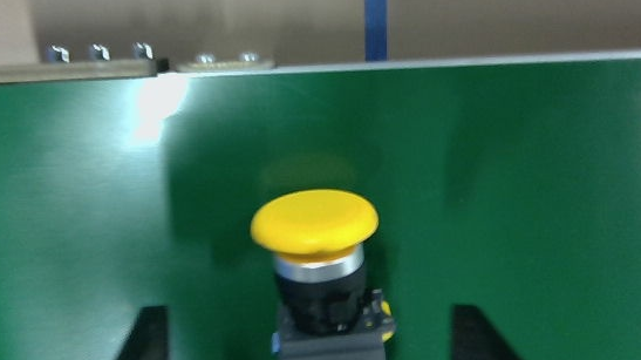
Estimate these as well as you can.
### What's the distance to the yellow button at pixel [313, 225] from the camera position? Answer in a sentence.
The depth of the yellow button at pixel [313, 225] is 172 mm.

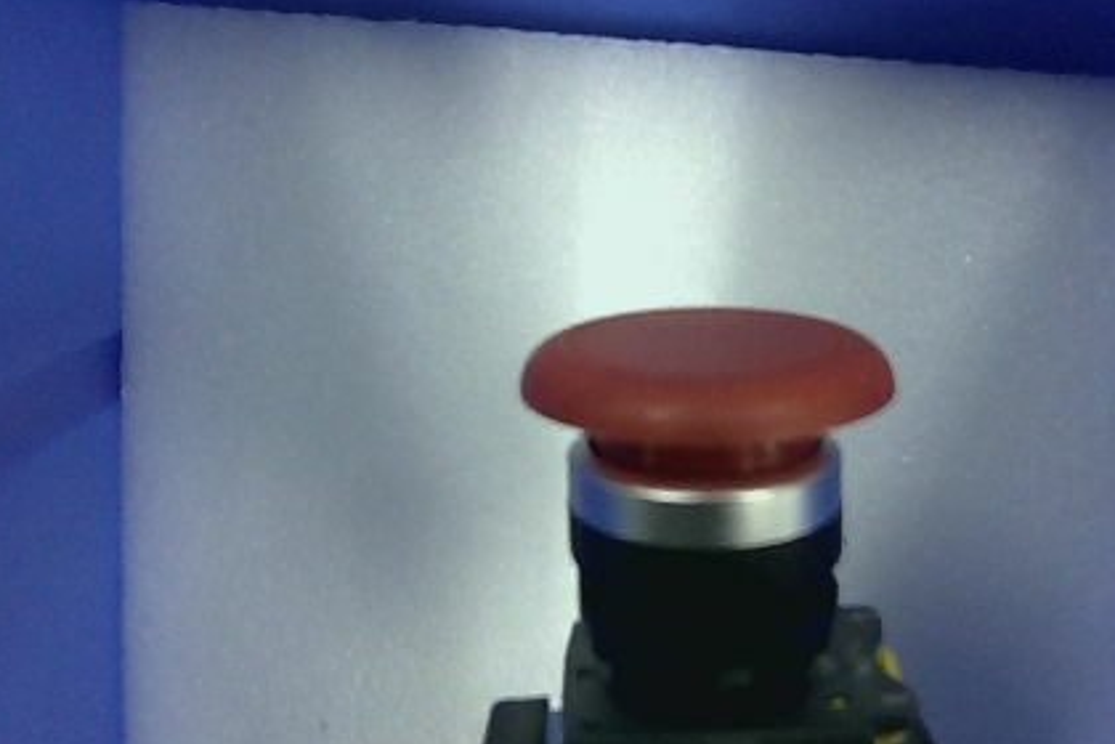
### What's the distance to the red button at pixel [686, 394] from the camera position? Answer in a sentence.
The depth of the red button at pixel [686, 394] is 133 mm.

